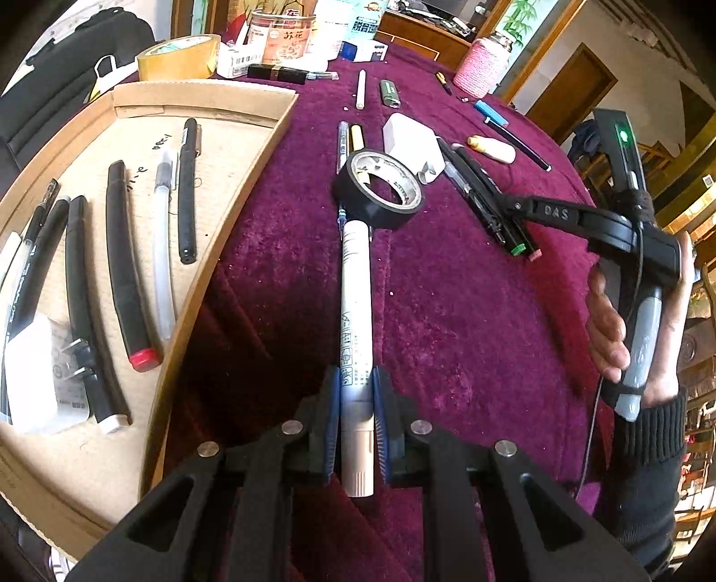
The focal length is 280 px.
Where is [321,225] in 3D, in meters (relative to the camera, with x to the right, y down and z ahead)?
(-0.022, -0.047, 0.164)

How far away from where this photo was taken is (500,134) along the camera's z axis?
1.191 ft

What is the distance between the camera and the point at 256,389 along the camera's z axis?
4.55 inches

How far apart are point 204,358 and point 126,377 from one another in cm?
4.2

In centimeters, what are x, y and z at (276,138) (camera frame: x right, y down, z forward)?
(-5.3, -10.8, 15.5)

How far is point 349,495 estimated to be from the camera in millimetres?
101

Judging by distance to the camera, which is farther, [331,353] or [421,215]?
[421,215]

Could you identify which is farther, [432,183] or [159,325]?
[432,183]

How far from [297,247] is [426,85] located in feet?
1.44

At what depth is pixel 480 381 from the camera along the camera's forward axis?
0.506 ft

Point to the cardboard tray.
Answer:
(246, 186)

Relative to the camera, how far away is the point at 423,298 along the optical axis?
0.17 metres

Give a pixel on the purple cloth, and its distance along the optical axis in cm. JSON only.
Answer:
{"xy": [470, 314], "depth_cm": 17.2}

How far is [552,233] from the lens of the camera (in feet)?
0.89

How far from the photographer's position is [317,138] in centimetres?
20.2

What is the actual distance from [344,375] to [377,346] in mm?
29

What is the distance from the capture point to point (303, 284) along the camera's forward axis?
14.5cm

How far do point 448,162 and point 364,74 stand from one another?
0.22m

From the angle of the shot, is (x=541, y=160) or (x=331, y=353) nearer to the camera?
(x=331, y=353)

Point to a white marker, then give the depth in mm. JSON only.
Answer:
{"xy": [356, 323], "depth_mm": 129}
